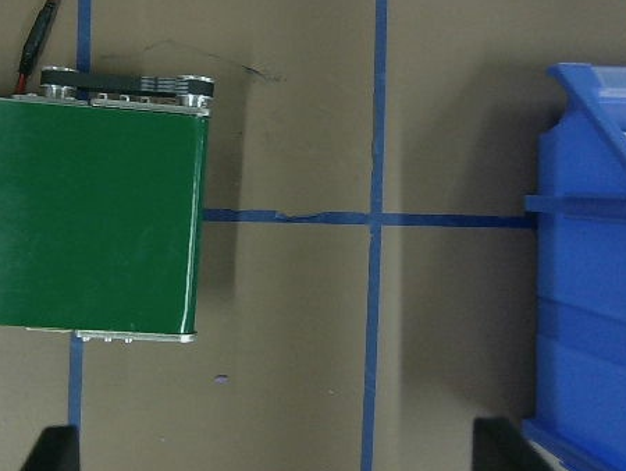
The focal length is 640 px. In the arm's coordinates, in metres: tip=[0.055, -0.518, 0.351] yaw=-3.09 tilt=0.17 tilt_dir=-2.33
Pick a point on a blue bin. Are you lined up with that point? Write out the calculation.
Blue bin: pixel (601, 158)
Where the gripper would land: (190, 294)
Gap right in the picture ≈ 0.293 m
Gap up in the picture ≈ 0.090 m
Picture right, in the arm's axes = (cos(yaw), sin(yaw)) = (cos(-3.09), sin(-3.09)) = (-0.999, -0.052)
Picture up, in the arm's axes = (-sin(yaw), cos(yaw)) = (0.052, -0.999)
Move = gap right · picture right + gap up · picture up = 0.293 · (-0.999, -0.052) + 0.090 · (0.052, -0.999) = (-0.288, -0.105) m
Target = tip + move = (0.055, -0.518) + (-0.288, -0.105) = (-0.233, -0.623) m
Distance to move = √((-0.288)² + (-0.105)²) = 0.307 m
Lined up (within 0.02 m)? 0.307 ≥ 0.02, so no
